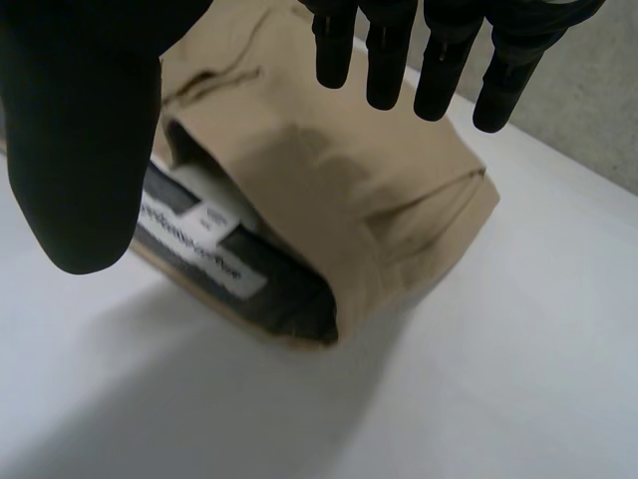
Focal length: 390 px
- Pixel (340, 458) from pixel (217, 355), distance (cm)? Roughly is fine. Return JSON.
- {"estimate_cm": 5}
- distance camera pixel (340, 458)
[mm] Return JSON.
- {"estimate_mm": 127}
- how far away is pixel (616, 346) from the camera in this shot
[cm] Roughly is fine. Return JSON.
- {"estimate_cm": 23}
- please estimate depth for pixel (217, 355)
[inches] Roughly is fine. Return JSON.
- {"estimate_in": 5}
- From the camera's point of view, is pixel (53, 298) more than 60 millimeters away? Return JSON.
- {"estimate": true}
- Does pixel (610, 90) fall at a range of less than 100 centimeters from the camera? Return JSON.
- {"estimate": true}
